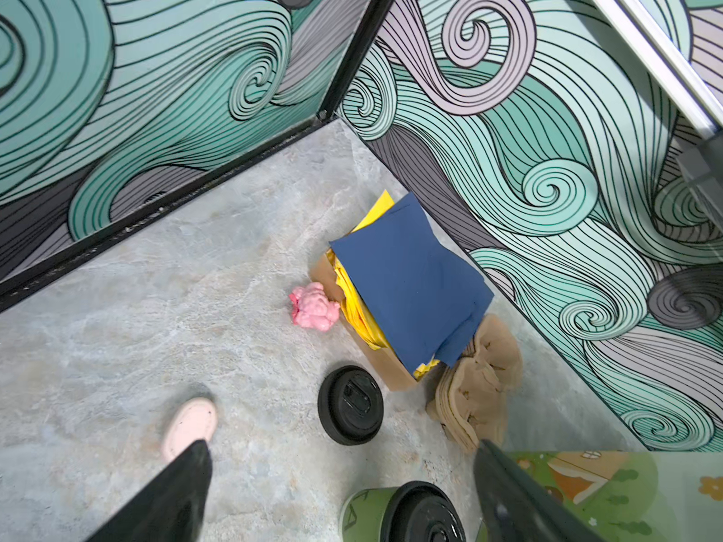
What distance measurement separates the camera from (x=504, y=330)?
1.777 feet

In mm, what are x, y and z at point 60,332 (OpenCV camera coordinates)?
(-286, 54, 269)

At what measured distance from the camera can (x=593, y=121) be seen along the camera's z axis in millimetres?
524

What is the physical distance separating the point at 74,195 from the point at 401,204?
429mm

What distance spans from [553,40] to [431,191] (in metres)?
0.299

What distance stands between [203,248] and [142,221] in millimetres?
77

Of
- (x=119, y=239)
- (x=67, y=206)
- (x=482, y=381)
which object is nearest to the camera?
(x=67, y=206)

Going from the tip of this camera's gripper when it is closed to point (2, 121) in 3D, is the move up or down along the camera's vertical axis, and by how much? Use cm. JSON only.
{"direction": "up", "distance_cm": 15.7}

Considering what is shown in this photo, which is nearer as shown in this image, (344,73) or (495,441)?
(495,441)

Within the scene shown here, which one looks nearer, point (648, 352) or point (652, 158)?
point (652, 158)

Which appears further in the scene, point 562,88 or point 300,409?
point 562,88

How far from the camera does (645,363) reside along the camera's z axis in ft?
2.323

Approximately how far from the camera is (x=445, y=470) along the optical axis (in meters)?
0.437

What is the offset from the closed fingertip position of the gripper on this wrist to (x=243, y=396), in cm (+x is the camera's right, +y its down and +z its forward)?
(-12.7, 8.0, 24.1)

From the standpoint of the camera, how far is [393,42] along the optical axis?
58.2 cm

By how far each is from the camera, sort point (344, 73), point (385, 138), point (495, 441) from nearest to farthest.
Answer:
point (495, 441), point (344, 73), point (385, 138)

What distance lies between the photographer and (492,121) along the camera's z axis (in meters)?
0.587

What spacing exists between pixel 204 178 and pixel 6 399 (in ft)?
1.026

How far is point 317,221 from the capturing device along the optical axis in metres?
0.504

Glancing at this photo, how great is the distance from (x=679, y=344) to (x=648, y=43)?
54.7cm

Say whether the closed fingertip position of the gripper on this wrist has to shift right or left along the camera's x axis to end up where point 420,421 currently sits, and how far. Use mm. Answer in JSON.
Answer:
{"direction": "right", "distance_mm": 92}

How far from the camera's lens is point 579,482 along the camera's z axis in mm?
393

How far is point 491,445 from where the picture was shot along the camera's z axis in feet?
0.302

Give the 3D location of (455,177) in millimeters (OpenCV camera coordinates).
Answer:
(198, -185, 670)

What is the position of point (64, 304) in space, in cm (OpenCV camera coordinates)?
(-29.2, 3.1, 27.9)

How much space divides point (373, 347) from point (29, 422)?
1.134 feet

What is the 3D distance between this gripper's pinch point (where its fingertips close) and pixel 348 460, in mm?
321
